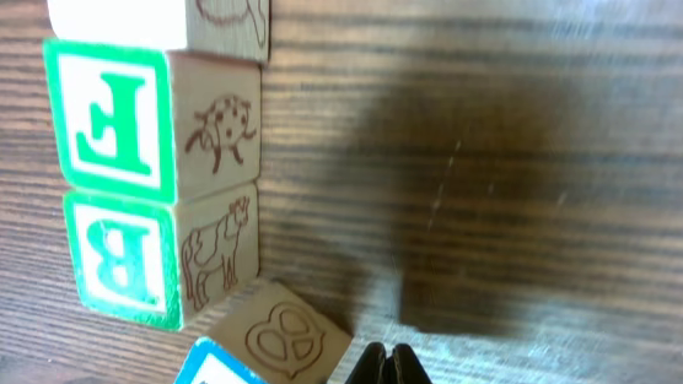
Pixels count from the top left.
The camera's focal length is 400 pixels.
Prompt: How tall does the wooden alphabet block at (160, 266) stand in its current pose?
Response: About 3.1 centimeters.

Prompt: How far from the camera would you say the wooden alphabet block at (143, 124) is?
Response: About 7.6 centimeters.

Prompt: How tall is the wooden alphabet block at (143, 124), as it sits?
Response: About 3.0 centimeters.

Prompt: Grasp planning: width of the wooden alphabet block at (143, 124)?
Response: About 2.9 centimeters.

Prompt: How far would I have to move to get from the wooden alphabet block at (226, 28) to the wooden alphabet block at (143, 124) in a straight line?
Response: About 2.5 centimeters.

